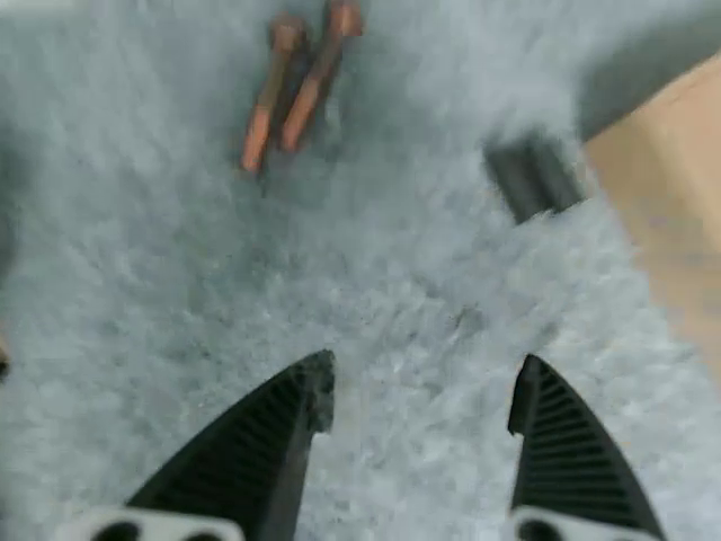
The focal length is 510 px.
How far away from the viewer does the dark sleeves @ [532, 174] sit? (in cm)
around 23.4cm

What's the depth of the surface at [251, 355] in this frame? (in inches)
around 8.7in

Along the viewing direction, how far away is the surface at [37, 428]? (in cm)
around 20.8cm

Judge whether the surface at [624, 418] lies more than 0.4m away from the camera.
no

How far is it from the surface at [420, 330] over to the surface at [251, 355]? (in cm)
around 7.6cm

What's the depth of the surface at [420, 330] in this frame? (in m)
around 0.231m

